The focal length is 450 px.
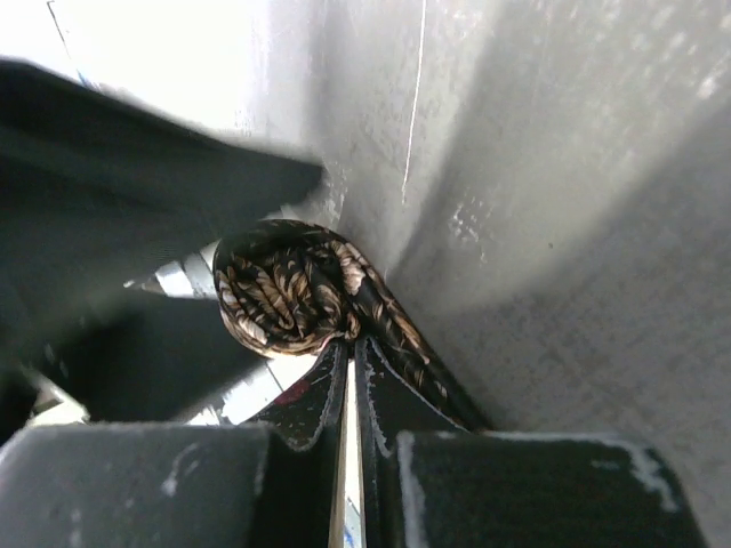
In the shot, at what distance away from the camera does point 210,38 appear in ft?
0.534

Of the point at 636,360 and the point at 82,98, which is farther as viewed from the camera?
the point at 82,98

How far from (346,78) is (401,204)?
0.032 metres

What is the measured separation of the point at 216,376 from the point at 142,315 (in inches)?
1.61

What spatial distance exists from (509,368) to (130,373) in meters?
0.134

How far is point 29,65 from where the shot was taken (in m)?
0.104

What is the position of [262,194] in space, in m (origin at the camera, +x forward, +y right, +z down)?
(0.111, -0.026, -0.021)

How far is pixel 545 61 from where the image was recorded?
0.062 metres

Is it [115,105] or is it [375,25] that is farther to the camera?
[115,105]

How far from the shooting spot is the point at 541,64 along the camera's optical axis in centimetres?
6.3

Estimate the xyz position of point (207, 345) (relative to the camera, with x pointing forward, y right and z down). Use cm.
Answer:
(16.9, -6.0, 2.6)

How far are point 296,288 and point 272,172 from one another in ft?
0.114

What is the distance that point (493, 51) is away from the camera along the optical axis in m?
0.068

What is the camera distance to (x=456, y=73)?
0.250 feet

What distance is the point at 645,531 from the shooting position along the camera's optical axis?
0.097 feet

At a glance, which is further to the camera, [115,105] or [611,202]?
[115,105]

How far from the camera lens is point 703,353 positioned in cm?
6.1
